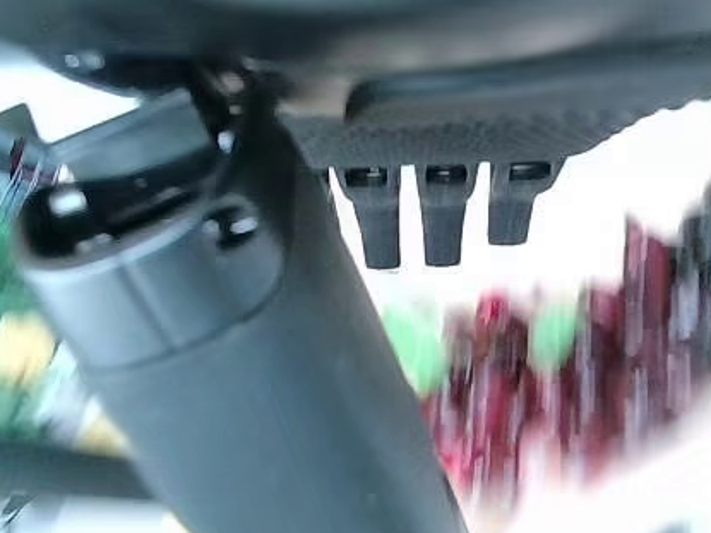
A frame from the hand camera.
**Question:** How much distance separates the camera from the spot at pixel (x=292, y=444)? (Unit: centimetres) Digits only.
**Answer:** 6.0

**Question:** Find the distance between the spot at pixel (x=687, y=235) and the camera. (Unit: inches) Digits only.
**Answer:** 9.7

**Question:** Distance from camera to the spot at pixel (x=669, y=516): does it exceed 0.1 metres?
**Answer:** Yes.

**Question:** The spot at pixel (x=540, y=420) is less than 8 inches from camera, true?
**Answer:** No.

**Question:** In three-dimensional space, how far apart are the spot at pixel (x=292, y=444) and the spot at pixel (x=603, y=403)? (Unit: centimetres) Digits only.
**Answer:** 23.4

